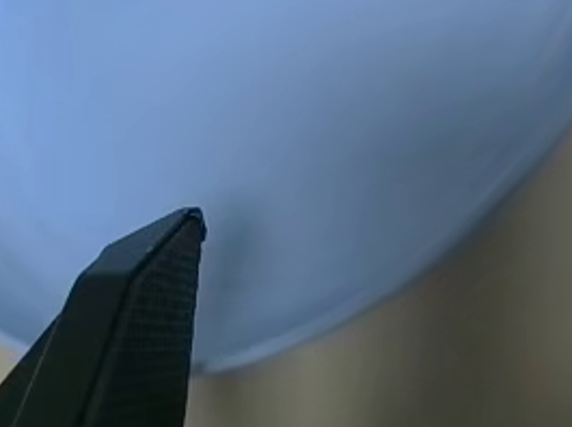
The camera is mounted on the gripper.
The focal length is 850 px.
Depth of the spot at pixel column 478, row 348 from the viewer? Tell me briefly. I'd estimate 14.7 centimeters.
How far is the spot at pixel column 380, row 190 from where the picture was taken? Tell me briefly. 15.4 centimeters, roughly.
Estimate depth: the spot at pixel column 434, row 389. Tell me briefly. Its depth is about 14.8 centimeters.
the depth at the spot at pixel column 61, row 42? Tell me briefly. It's about 21.2 centimeters away.
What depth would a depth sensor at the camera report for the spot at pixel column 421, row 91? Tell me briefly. About 15.7 centimeters.
